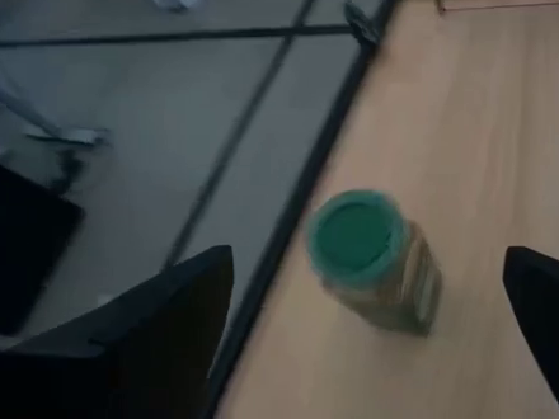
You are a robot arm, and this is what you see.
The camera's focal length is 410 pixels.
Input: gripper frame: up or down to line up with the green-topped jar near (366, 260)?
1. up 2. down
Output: 2
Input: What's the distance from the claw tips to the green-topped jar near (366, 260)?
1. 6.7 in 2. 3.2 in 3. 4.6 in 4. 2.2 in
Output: 4
